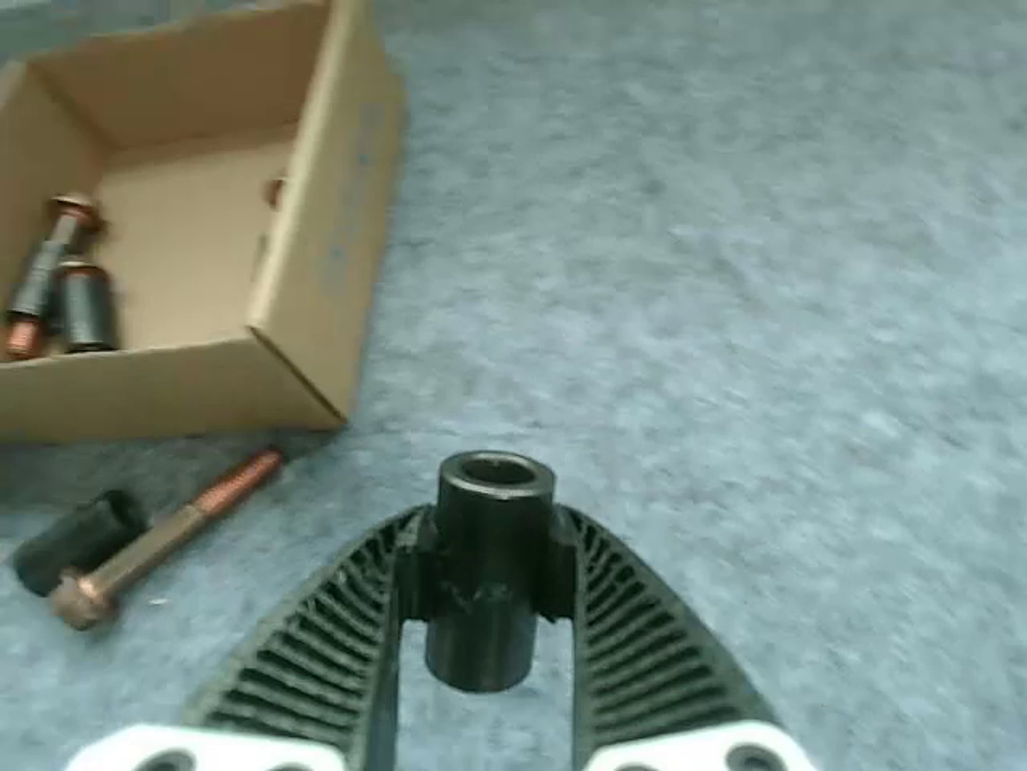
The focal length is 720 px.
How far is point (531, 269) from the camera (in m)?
0.25
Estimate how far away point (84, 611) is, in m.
0.21
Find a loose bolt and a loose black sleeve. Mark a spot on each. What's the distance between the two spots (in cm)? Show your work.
Loose bolt: pixel (159, 538), depth: about 21.6 cm
Loose black sleeve: pixel (71, 543), depth: about 21.6 cm
Difference in the image plane: about 2.7 cm
Depth difference = 21.6 - 21.6 = 0.0 cm
Total distance = sqrt(difference in the image plane^2 + depth difference^2) = sqrt(2.7^2 + 0.0^2) = 2.7 cm
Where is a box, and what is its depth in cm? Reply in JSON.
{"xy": [345, 191], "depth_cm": 23.8}
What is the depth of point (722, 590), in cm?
18.1
